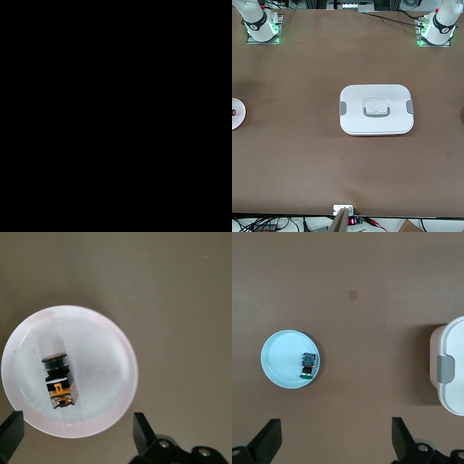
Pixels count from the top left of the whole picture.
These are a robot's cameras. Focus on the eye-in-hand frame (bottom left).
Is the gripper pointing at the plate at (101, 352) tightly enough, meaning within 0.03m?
no
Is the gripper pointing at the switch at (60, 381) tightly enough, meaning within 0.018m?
no
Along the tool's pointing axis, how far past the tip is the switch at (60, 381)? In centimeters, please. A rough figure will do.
7cm
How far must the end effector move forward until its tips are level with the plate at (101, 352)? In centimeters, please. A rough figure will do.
10cm
